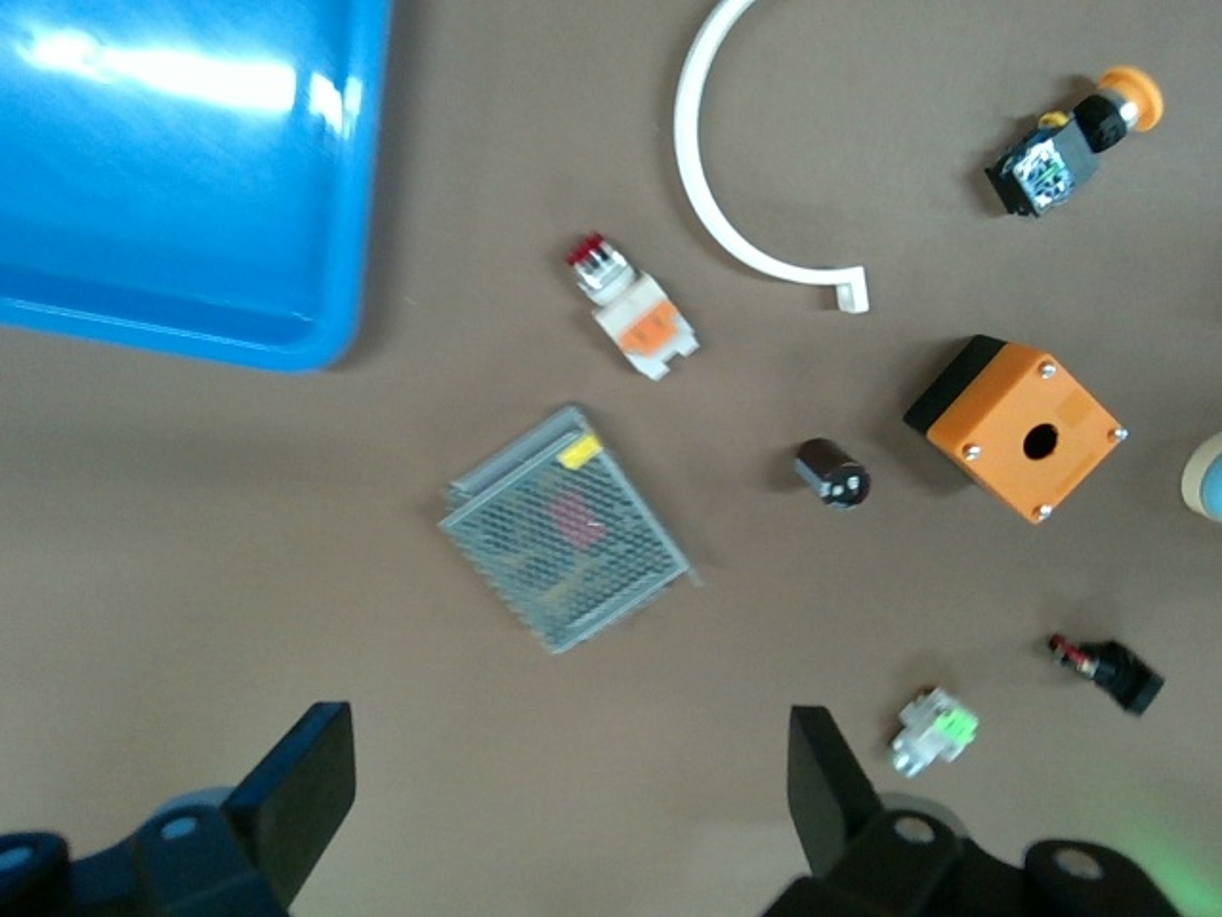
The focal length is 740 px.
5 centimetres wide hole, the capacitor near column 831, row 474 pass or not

Yes

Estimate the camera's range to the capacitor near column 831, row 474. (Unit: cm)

Estimated at 41.9 centimetres.

